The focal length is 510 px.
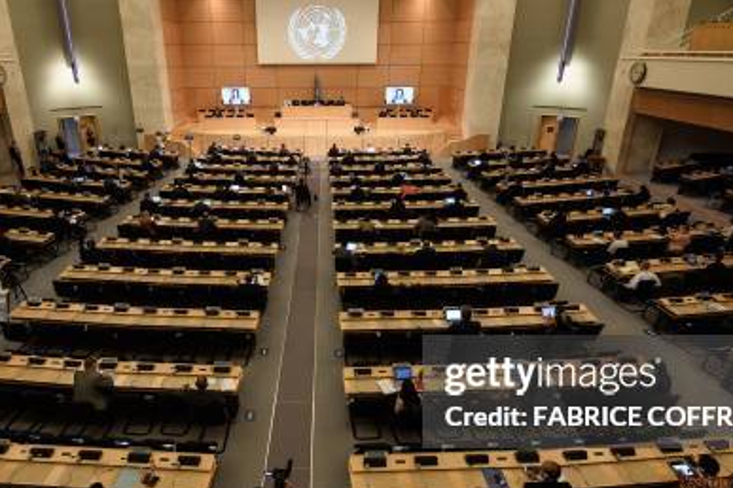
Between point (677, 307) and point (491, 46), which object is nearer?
point (677, 307)

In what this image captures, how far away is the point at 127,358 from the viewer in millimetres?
8927

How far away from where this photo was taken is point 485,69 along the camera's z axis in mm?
25265

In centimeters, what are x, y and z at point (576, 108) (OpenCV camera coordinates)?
(962, -624, 2511)

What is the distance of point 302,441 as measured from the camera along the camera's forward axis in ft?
24.0

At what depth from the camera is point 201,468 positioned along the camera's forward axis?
5709 mm

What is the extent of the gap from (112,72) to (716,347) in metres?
26.2

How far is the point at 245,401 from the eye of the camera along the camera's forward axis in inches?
316

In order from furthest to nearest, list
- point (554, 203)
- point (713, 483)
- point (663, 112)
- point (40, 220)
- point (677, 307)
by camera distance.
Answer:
point (663, 112) > point (554, 203) > point (40, 220) > point (677, 307) > point (713, 483)

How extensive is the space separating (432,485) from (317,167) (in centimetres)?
1772

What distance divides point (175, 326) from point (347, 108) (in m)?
21.4

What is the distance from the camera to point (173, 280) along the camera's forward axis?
10166 millimetres

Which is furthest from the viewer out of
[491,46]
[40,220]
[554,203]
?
[491,46]

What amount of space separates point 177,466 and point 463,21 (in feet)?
90.1

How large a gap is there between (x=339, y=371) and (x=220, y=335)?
2219 mm

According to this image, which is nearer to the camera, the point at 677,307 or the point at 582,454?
the point at 582,454

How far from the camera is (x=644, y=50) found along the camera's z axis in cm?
2061

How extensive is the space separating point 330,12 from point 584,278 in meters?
21.4

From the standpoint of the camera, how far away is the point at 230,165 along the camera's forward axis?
64.5 ft

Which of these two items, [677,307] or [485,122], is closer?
[677,307]

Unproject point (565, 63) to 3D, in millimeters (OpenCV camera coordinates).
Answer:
(9100, -8374, 25173)

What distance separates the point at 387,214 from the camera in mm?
14793

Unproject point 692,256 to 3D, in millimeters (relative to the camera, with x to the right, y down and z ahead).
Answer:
(7438, 323, 12589)
